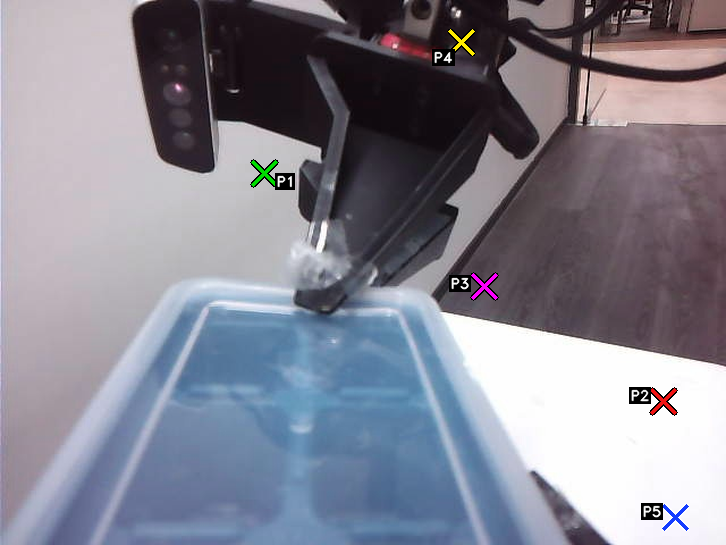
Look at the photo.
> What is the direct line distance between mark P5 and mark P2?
0.122 m.
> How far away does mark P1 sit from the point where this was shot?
0.892 m.
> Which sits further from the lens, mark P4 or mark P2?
Mark P2.
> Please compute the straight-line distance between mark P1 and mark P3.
1.144 m.
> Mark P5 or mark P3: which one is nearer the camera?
Mark P5.
